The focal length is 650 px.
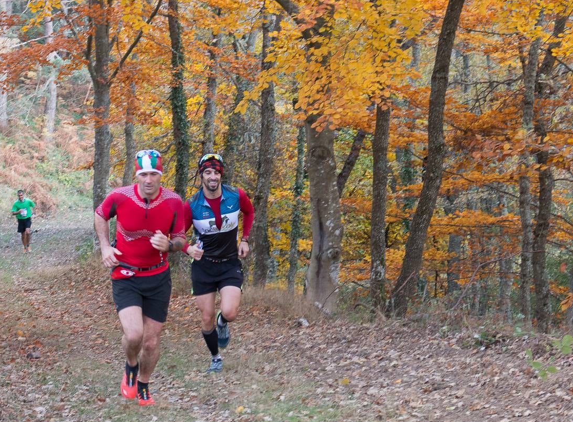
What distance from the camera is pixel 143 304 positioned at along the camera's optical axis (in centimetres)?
632

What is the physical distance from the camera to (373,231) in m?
10.9

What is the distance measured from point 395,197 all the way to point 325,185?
766 cm

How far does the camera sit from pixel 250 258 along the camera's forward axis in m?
22.9

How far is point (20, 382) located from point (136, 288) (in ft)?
7.78

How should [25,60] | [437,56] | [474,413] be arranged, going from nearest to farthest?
1. [474,413]
2. [437,56]
3. [25,60]

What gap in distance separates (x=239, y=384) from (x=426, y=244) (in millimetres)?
16918

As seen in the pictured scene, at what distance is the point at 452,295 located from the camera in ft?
37.8

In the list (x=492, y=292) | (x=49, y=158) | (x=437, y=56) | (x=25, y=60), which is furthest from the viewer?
(x=49, y=158)

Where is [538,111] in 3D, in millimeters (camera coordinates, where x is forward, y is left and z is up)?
(13197, -5111, 2013)

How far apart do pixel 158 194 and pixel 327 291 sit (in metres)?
5.17

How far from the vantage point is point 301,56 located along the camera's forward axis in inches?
389

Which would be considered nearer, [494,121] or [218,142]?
[494,121]

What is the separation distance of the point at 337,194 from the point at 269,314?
2.38 metres

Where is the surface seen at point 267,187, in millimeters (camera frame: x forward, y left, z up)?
(15192, 440, 550)

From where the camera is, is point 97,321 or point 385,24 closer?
point 385,24

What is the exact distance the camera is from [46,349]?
9.41m

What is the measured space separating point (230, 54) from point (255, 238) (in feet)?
18.7

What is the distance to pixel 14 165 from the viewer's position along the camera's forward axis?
36.7 metres

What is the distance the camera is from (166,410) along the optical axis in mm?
6520

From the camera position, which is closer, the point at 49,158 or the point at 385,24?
the point at 385,24

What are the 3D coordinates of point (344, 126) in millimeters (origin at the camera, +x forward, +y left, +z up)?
(14177, -1273, 1860)

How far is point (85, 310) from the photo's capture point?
1317 centimetres
